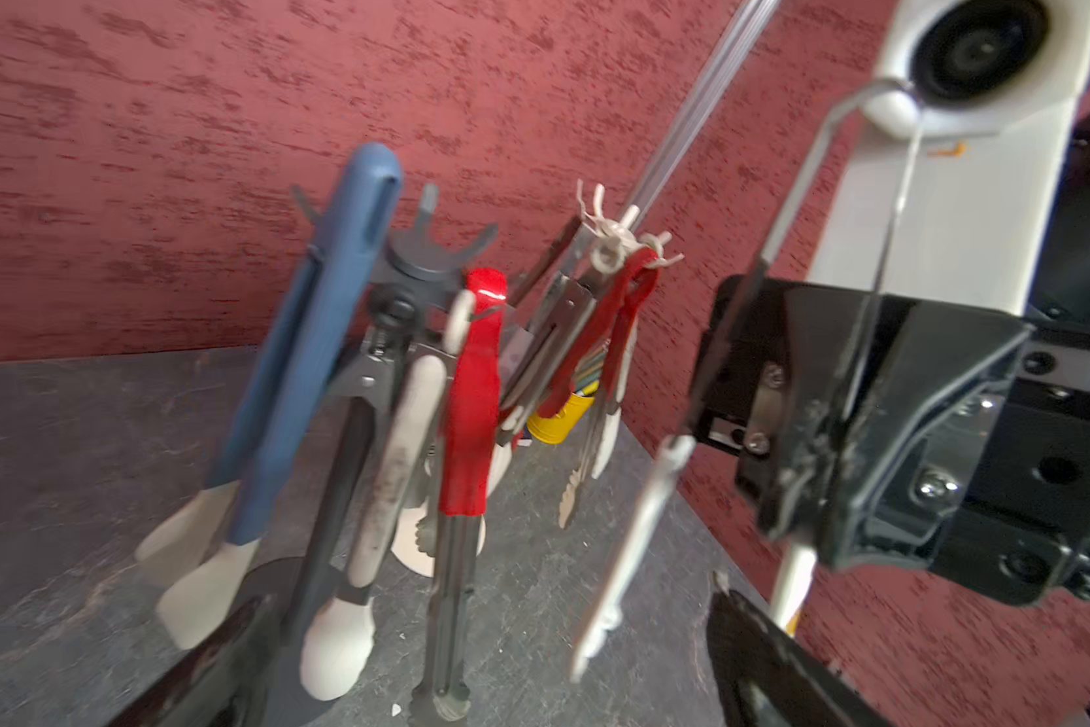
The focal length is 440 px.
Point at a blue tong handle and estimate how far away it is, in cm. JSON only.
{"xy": [304, 340], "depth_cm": 15.8}
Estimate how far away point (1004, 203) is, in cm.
10.9
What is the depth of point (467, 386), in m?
0.199
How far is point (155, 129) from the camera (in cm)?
41.6
